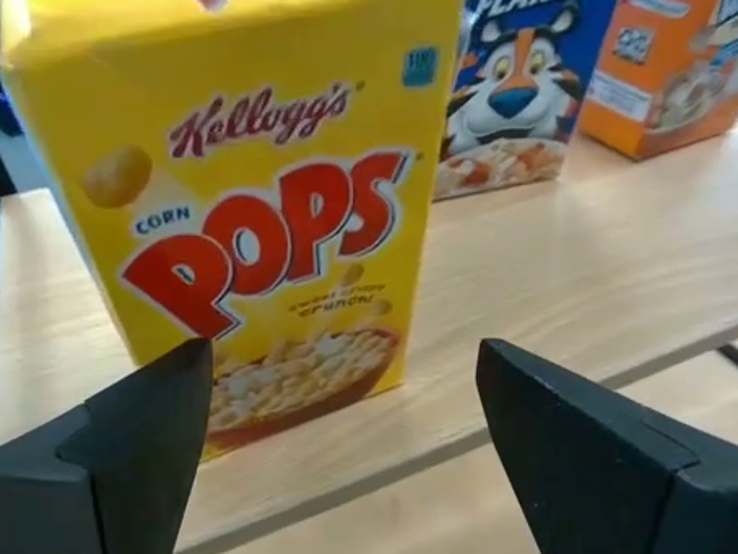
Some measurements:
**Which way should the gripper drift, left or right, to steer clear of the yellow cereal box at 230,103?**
right

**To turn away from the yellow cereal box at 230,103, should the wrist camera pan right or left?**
right

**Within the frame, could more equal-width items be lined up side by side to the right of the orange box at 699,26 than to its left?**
no

